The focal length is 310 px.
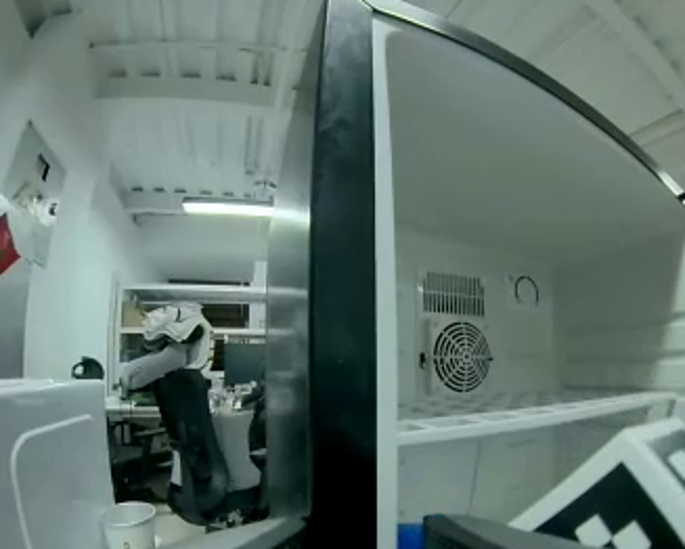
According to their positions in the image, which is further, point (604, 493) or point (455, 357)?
point (455, 357)

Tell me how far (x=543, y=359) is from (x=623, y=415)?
13.0cm

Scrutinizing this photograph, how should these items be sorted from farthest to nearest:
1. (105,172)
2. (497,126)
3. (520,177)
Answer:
(105,172), (520,177), (497,126)

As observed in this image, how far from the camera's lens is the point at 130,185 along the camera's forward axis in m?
3.033

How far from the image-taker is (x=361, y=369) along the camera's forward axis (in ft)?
0.301

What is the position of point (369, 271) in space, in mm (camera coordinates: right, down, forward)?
(9, -1, 102)

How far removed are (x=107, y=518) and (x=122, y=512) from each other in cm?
2.3

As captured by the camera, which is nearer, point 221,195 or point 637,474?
point 637,474

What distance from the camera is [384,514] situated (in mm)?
80

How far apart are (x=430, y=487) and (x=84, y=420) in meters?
0.425

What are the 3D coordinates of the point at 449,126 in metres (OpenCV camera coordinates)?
(0.068, -0.099, 0.203)

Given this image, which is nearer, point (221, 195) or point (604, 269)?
point (604, 269)

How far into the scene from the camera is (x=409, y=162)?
0.786 feet

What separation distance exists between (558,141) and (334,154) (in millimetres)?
186

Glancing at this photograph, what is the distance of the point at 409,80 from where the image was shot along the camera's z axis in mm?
169

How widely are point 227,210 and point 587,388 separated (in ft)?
9.987

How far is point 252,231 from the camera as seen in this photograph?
12.064ft

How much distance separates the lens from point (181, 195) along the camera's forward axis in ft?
10.726

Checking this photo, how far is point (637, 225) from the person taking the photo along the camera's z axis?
27.6 centimetres

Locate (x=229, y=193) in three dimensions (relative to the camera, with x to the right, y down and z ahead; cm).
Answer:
(-116.8, -86.8, 331.7)

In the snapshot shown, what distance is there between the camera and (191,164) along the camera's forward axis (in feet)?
9.523

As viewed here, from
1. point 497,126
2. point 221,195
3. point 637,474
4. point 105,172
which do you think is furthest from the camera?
point 221,195

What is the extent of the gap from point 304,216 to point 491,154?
0.181 metres
